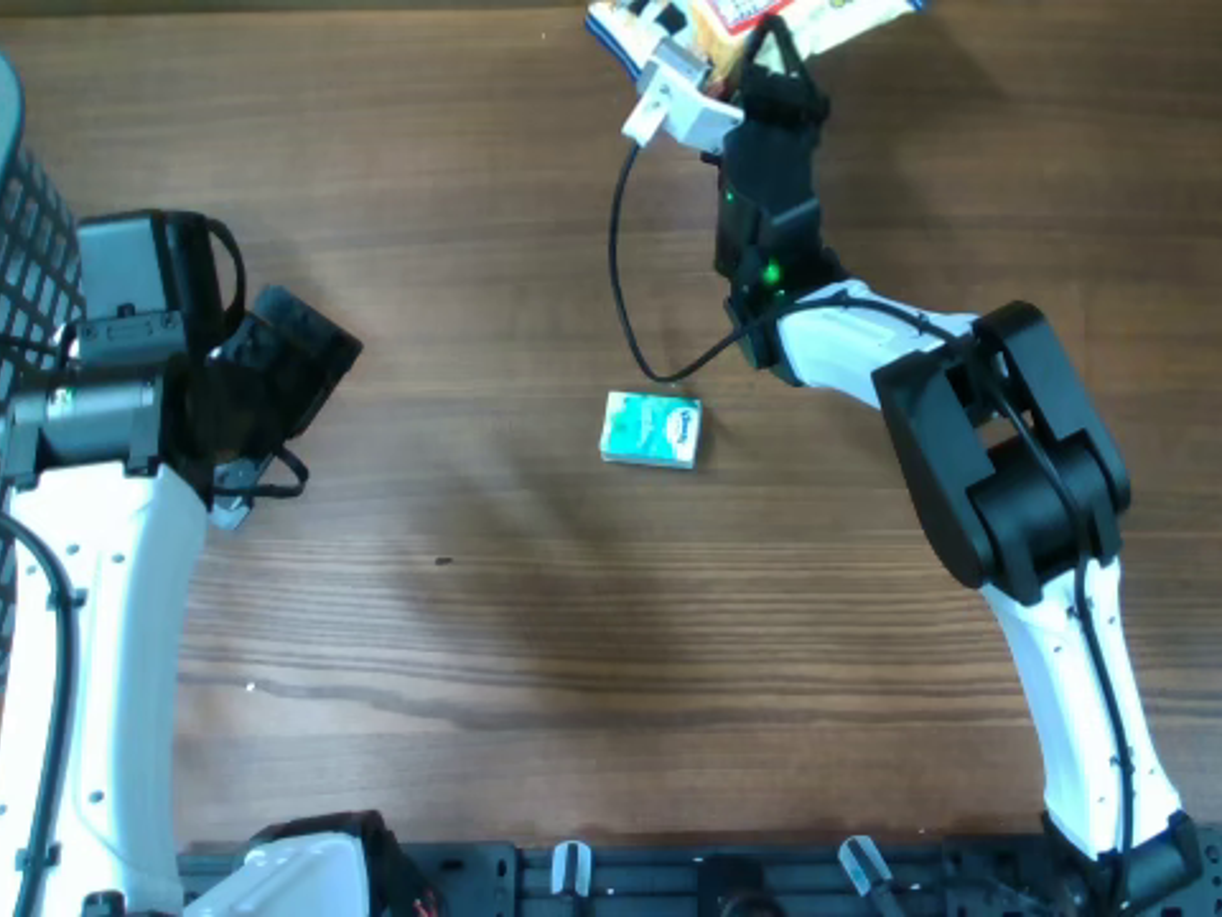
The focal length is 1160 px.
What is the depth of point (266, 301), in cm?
69.0
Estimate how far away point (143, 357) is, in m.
0.501
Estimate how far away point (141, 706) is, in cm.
44.2
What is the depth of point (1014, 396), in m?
0.629
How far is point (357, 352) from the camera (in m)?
0.688
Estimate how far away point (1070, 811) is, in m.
0.676
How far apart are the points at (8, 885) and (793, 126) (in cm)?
65.9
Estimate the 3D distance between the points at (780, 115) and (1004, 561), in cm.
39.3
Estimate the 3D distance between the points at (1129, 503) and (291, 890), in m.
0.468
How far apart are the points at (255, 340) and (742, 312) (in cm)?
31.7
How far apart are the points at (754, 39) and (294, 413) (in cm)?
44.0
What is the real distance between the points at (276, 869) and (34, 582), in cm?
23.0
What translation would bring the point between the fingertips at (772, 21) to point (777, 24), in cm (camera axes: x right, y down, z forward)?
0.3, 0.4, -0.6
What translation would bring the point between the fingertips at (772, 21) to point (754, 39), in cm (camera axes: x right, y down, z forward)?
-1.5, 2.1, -2.1
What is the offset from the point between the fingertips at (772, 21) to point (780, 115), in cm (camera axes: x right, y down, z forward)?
0.1, 8.7, -5.4
